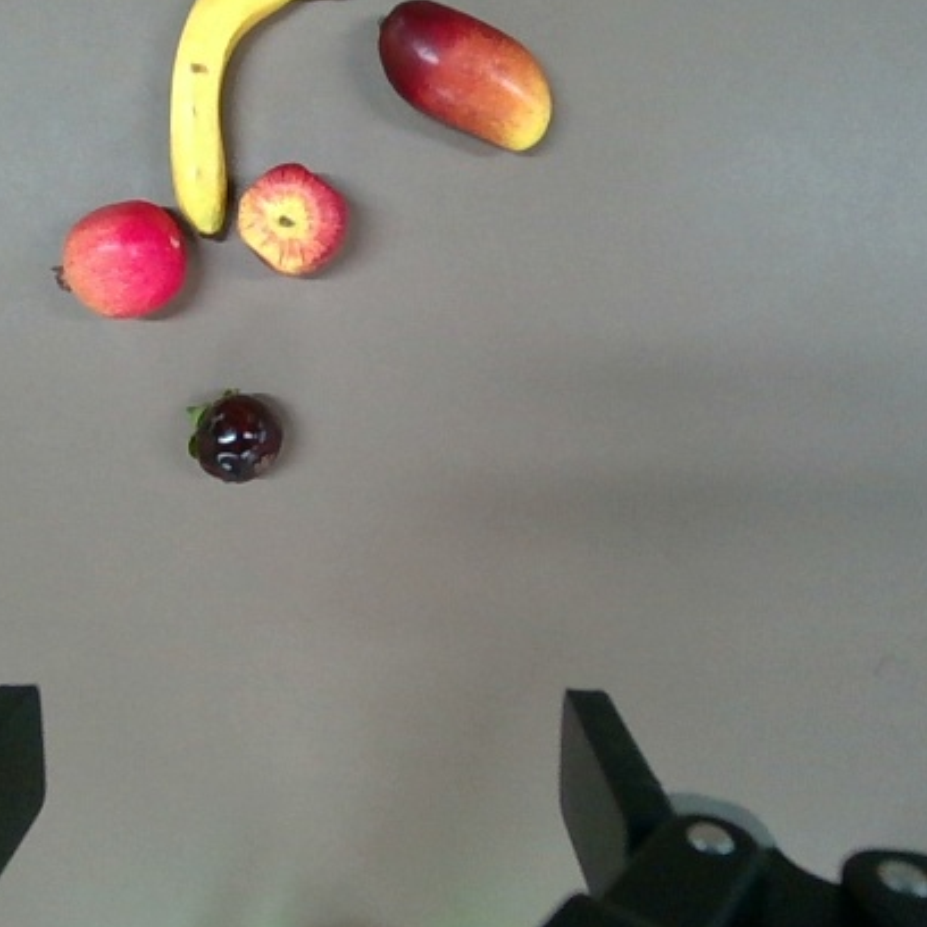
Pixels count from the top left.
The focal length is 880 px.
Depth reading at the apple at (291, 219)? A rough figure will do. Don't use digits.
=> Fifty-five centimetres
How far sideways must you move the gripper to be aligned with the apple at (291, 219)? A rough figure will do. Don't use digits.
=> Left three centimetres
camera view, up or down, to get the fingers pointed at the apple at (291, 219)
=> Up
